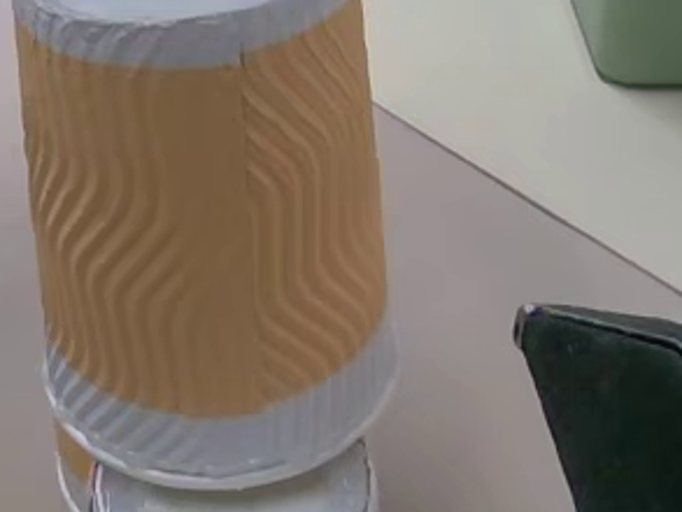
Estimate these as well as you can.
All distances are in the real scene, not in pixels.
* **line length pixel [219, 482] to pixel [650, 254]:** 25 centimeters.
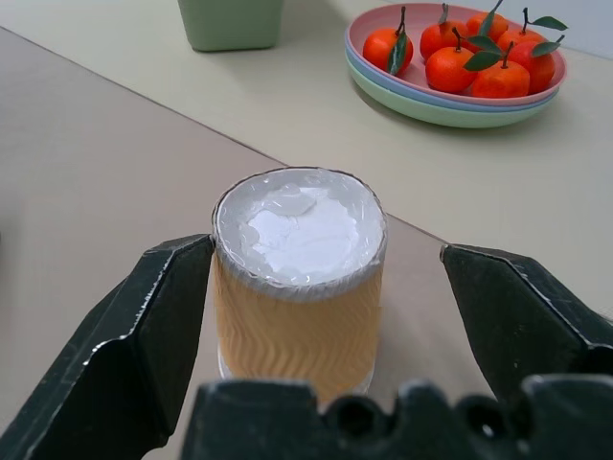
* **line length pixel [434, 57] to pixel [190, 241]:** 31 centimeters.
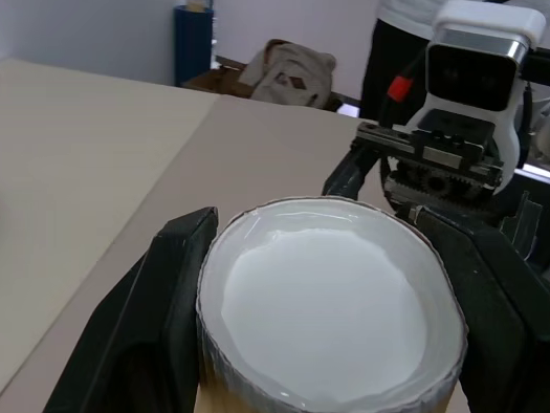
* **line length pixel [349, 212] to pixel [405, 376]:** 4 centimeters.
